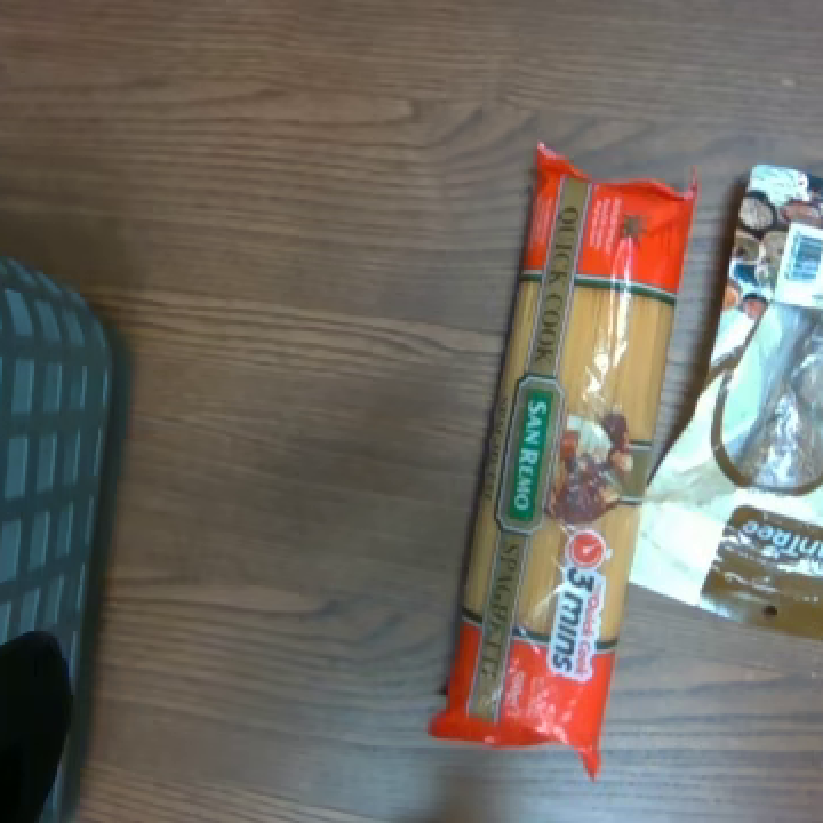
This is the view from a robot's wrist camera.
the red-and-orange spaghetti pack length estimate (centimetres): 28.5
gripper opening for the red-and-orange spaghetti pack (centimetres): 8.0
the red-and-orange spaghetti pack distance from lens (centimetres): 36.8
